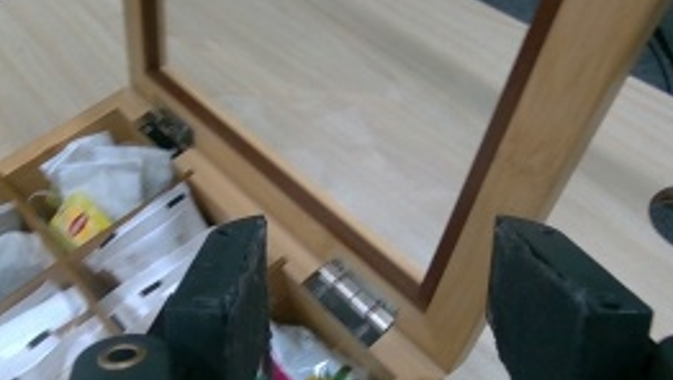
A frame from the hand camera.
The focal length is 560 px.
Is the hinge at pixel 348,296 farther from the camera than the frame rail at pixel 543,132, or is it the other way around?
(A) the frame rail (B) the hinge
(B) the hinge
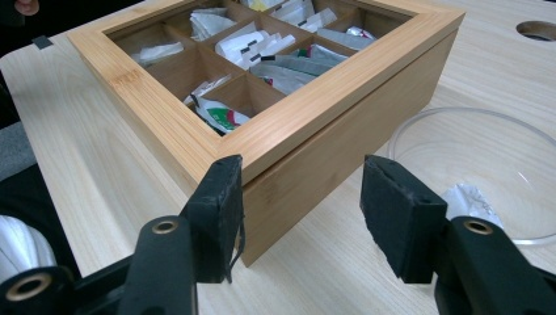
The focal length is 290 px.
Is the spot at pixel 397,297 farther from the camera than the spot at pixel 172,50, or is it the other way around?
(A) the spot at pixel 172,50 (B) the spot at pixel 397,297
(A) the spot at pixel 172,50
